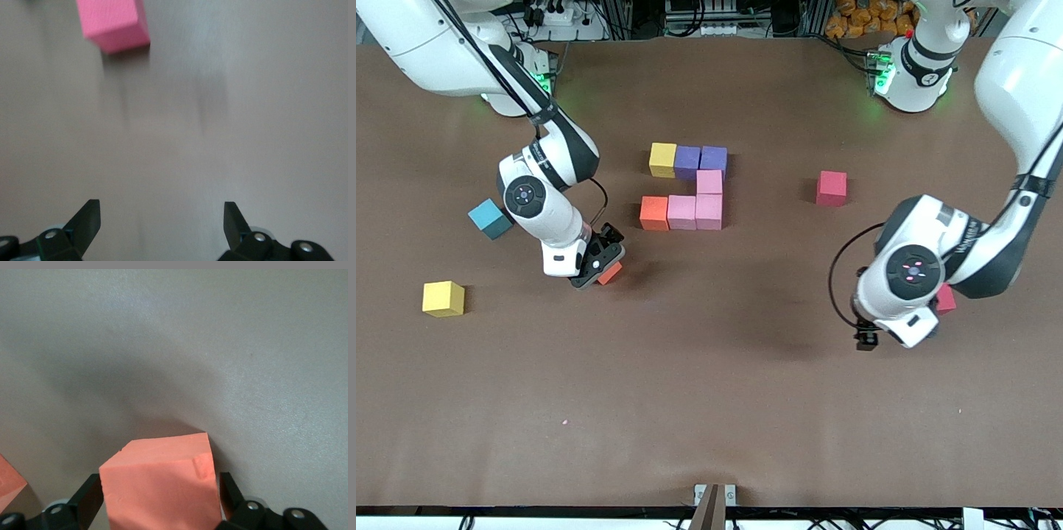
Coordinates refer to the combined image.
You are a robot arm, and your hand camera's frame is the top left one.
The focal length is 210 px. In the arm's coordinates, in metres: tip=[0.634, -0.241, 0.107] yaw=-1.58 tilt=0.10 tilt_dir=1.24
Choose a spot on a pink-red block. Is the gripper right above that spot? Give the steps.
Pink-red block: pixel (111, 24)
Where the gripper would land: (175, 175)
Gap right in the image: about -0.057 m
Gap up in the image: about 0.170 m
Image right, in the arm's axes = (cos(yaw), sin(yaw)) = (cos(-1.58), sin(-1.58)) = (-0.009, -1.000)
Image up, in the arm's axes = (-sin(yaw), cos(yaw)) = (1.000, -0.009)
Move = gap right * image right + gap up * image up = -0.057 * (-0.009, -1.000) + 0.170 * (1.000, -0.009) = (0.171, 0.055) m
New position = tip + move = (0.634, -0.241) + (0.171, 0.055) = (0.805, -0.186) m
Distance to move = sqrt(0.171^2 + 0.055^2) = 0.180 m
Lined up (within 0.02 m)? 0.180 >= 0.02, so no
